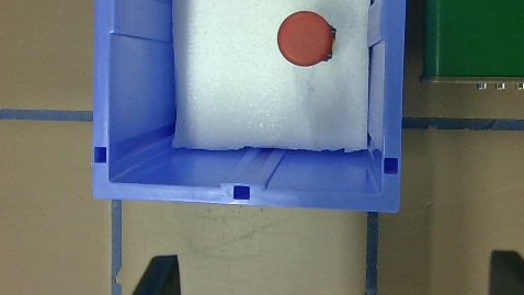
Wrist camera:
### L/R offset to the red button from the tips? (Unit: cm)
0.4 to the left

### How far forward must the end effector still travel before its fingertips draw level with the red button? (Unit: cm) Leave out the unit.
19.8

